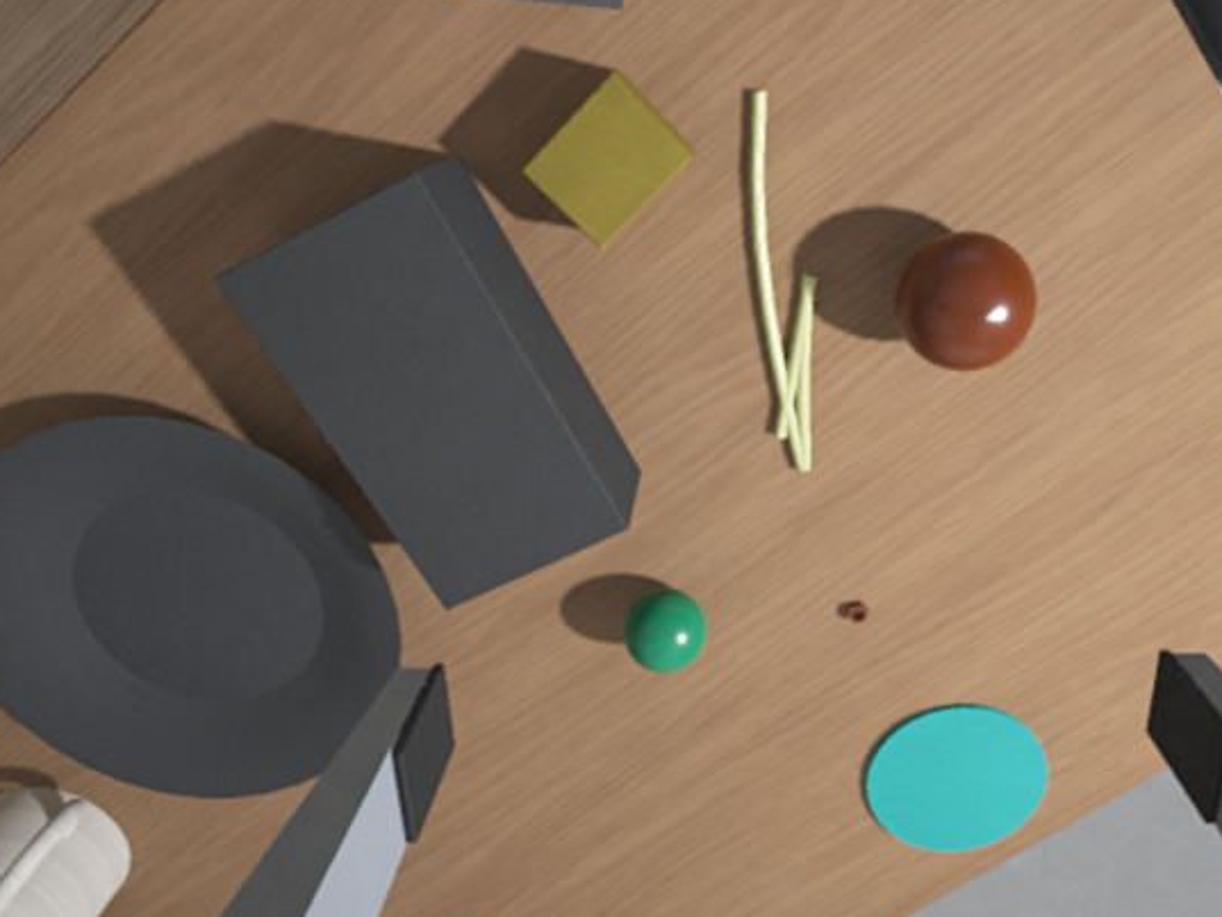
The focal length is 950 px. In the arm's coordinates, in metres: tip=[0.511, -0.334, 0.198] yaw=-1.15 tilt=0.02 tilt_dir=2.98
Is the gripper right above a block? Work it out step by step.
Block: at (608, 158)
Going straight down, the gripper lands at: (755, 259)
Gap right in the picture: about -0.056 m
Gap up in the picture: about 0.045 m
Picture right, in the arm's axes = (cos(yaw), sin(yaw)) = (cos(-1.15), sin(-1.15)) = (0.408, -0.913)
Picture up, in the arm's axes = (-sin(yaw), cos(yaw)) = (0.913, 0.408)
Move = gap right * picture right + gap up * picture up = -0.056 * (0.408, -0.913) + 0.045 * (0.913, 0.408) = (0.018, 0.069) m
Goal = tip + move = (0.511, -0.334) + (0.018, 0.069) = (0.529, -0.265) m
Length of the move = sqrt(0.018^2 + 0.069^2) = 0.071 m
Lined up (within 0.02 m)? 0.071 >= 0.02, so no
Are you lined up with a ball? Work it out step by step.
Ball: at (965, 301)
Going straight down, the gripper lands at: (755, 259)
Gap right in the picture: about 0.079 m
Gap up in the picture: about -0.006 m
Picture right, in the arm's axes = (cos(yaw), sin(yaw)) = (cos(-1.15), sin(-1.15)) = (0.408, -0.913)
Picture up, in the arm's axes = (-sin(yaw), cos(yaw)) = (0.913, 0.408)
Move = gap right * picture right + gap up * picture up = 0.079 * (0.408, -0.913) + (-0.006) * (0.913, 0.408) = (0.027, -0.075) m
Goal = tip + move = (0.511, -0.334) + (0.027, -0.075) = (0.538, -0.409) m
Length of the move = sqrt(0.027^2 + (-0.075)^2) = 0.080 m
Lined up (within 0.02 m)? 0.080 >= 0.02, so no
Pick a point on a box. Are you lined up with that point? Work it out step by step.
Box: at (442, 383)
Going straight down, the gripper lands at: (755, 259)
Gap right in the picture: about -0.120 m
Gap up in the picture: about -0.036 m
Picture right, in the arm's axes = (cos(yaw), sin(yaw)) = (cos(-1.15), sin(-1.15)) = (0.408, -0.913)
Picture up, in the arm's axes = (-sin(yaw), cos(yaw)) = (0.913, 0.408)
Move = gap right * picture right + gap up * picture up = -0.120 * (0.408, -0.913) + (-0.036) * (0.913, 0.408) = (-0.082, 0.095) m
Goal = tip + move = (0.511, -0.334) + (-0.082, 0.095) = (0.429, -0.239) m
Length of the move = sqrt((-0.082)^2 + 0.095^2) = 0.125 m
Lined up (within 0.02 m)? 0.125 >= 0.02, so no
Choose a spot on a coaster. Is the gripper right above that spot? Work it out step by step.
Coaster: at (956, 777)
Going straight down, the gripper lands at: (755, 259)
Gap right in the picture: about 0.108 m
Gap up in the picture: about -0.277 m
Picture right, in the arm's axes = (cos(yaw), sin(yaw)) = (cos(-1.15), sin(-1.15)) = (0.408, -0.913)
Picture up, in the arm's axes = (-sin(yaw), cos(yaw)) = (0.913, 0.408)
Move = gap right * picture right + gap up * picture up = 0.108 * (0.408, -0.913) + (-0.277) * (0.913, 0.408) = (-0.209, -0.212) m
Goal = tip + move = (0.511, -0.334) + (-0.209, -0.212) = (0.302, -0.546) m
Length of the move = sqrt((-0.209)^2 + (-0.212)^2) = 0.298 m
Lined up (within 0.02 m)? 0.298 >= 0.02, so no
